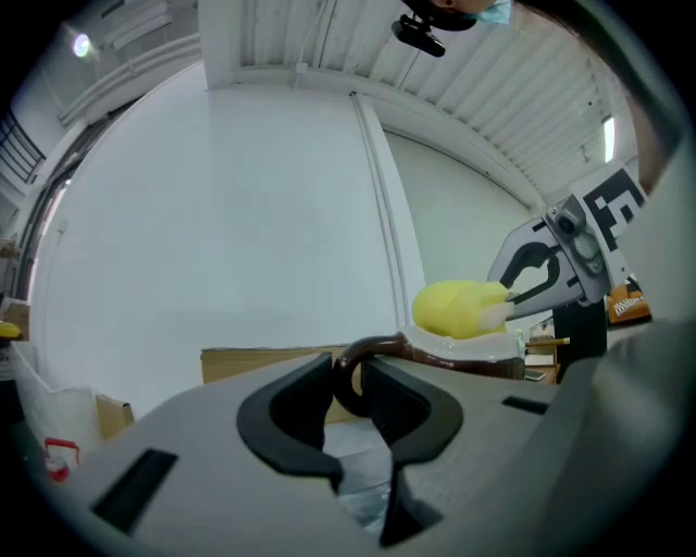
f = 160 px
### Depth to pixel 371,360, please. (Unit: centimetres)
~10.3 cm

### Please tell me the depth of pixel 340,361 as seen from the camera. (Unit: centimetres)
~10.5 cm

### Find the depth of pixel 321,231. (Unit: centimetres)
~52.2 cm

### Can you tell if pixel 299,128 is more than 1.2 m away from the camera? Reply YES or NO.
NO

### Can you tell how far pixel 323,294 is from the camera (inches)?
~18.4 in

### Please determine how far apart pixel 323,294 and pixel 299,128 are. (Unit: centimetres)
~84.5 cm

